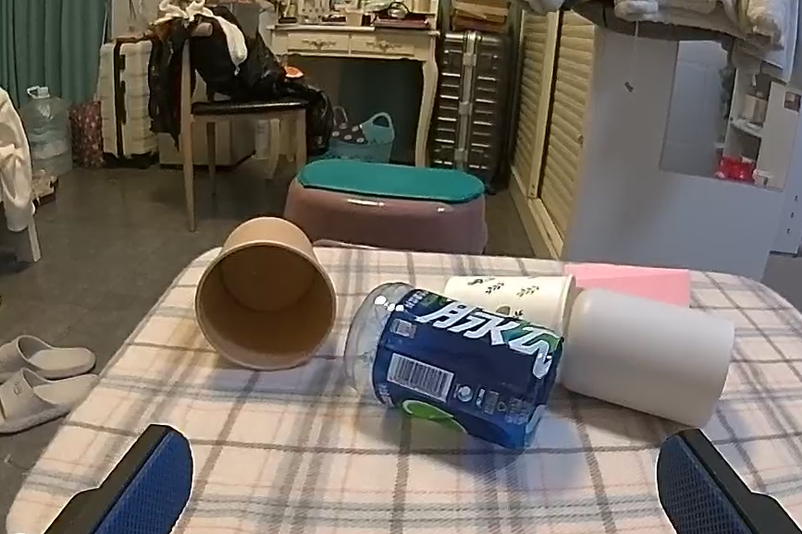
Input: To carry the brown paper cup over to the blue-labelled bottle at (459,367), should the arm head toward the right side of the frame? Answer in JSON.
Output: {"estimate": "yes"}
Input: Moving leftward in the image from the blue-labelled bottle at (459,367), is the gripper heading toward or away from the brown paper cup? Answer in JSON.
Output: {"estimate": "toward"}
